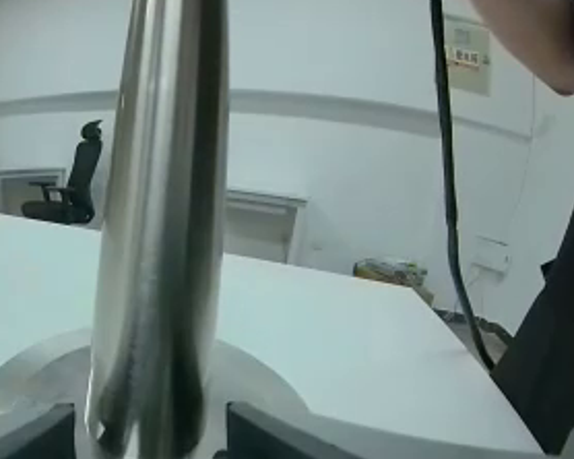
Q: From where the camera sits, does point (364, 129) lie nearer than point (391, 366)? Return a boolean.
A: False
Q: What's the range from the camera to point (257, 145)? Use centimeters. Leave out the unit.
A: 240.5
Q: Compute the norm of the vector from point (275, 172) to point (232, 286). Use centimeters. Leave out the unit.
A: 215.1
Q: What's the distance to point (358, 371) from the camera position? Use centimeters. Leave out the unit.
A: 25.0
